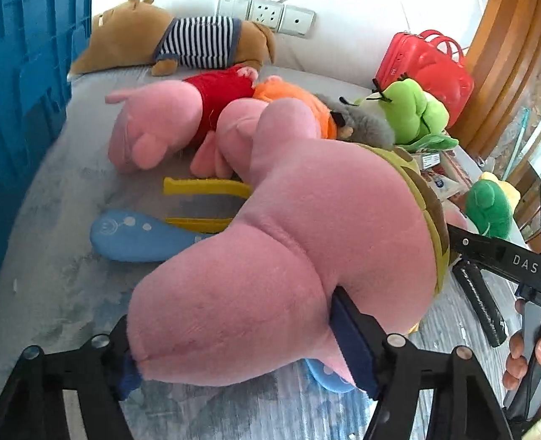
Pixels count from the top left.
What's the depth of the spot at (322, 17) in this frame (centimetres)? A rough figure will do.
around 53 centimetres
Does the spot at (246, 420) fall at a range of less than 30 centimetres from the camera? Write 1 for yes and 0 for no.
1
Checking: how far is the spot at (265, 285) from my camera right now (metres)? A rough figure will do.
around 0.09 metres
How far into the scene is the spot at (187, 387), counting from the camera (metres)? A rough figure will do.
around 0.15 metres
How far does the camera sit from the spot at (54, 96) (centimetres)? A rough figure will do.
around 16 centimetres
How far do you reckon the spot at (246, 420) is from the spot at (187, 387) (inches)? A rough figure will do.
around 2 inches
